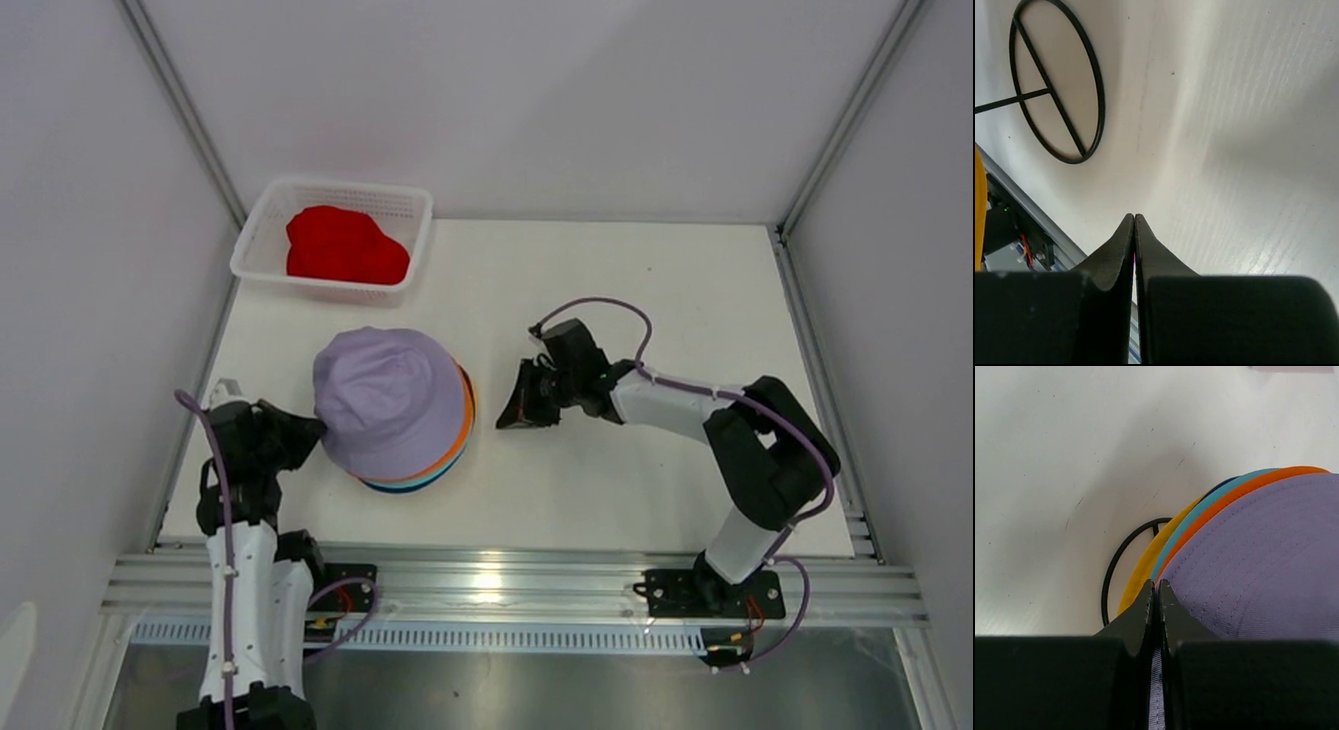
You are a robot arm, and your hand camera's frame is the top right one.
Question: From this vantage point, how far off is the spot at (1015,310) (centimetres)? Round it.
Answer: Looks like 3cm.

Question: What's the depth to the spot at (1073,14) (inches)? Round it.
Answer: Approximately 8in.

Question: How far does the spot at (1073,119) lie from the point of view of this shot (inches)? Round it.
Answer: The camera is 10in from the spot at (1073,119).

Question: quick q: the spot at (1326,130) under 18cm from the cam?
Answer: Yep

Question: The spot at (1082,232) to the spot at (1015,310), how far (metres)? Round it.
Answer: It comes to 0.30m.

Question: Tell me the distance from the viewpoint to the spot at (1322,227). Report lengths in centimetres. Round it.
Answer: I'd estimate 15cm.

